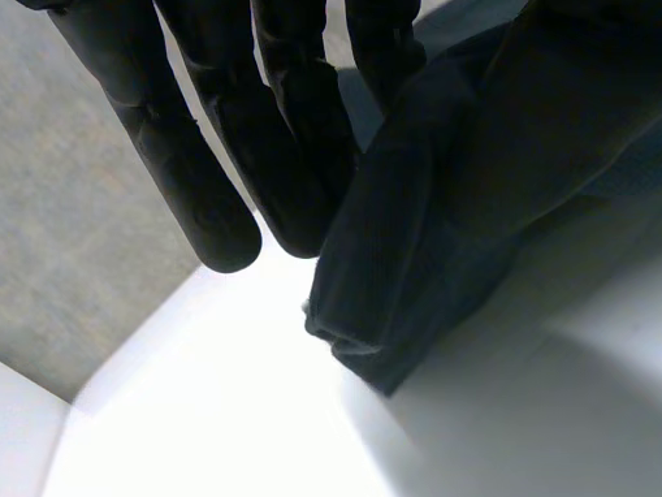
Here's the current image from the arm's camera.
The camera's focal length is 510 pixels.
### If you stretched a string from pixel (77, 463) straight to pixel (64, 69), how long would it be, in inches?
Best guess: 16.9 inches.

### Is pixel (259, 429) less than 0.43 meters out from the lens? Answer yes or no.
yes

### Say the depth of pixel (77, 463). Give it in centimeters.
About 48.0 centimeters from the camera.

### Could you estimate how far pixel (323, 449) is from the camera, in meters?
The camera is 0.246 meters from pixel (323, 449).

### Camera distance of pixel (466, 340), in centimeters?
Approximately 23.0 centimeters.

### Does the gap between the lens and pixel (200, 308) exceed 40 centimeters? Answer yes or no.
yes

